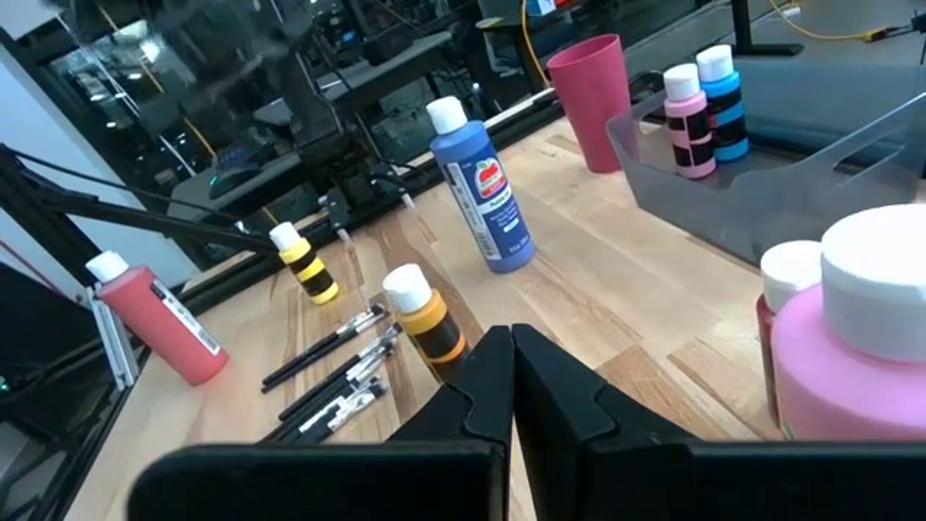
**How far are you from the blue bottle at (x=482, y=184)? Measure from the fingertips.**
30.5 cm

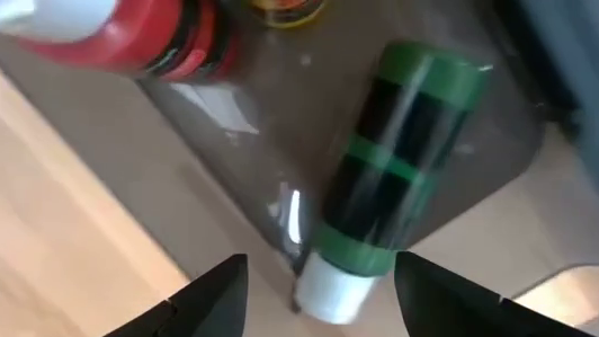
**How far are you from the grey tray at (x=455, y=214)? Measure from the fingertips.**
7.8 cm

